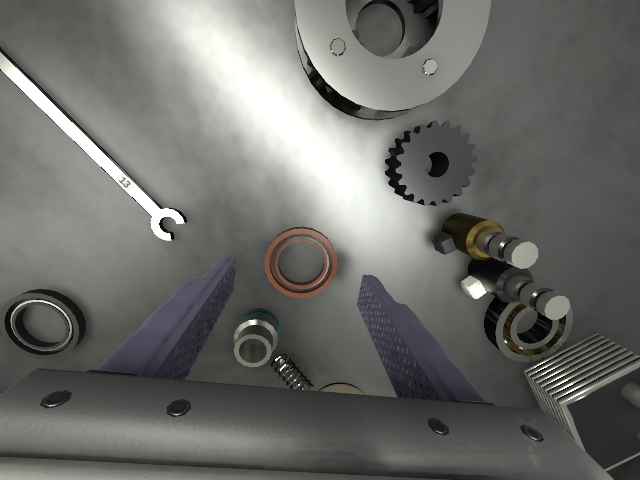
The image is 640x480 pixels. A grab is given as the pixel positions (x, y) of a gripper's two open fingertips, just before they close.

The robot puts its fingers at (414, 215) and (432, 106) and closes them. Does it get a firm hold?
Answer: No

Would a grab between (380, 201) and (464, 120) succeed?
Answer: Yes

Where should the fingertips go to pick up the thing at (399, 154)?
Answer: [[374, 186], [474, 143]]

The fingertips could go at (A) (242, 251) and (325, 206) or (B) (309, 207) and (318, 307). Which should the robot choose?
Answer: B

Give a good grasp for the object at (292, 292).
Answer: [[252, 262], [347, 260]]

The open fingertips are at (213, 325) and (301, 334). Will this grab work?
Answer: Yes

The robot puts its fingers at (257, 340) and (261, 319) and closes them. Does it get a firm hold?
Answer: No

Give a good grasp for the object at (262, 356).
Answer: [[225, 322], [290, 335]]

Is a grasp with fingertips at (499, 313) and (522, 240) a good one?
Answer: No

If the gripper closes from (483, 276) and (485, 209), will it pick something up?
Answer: Yes

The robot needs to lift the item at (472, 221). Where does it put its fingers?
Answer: [[480, 270], [486, 214]]

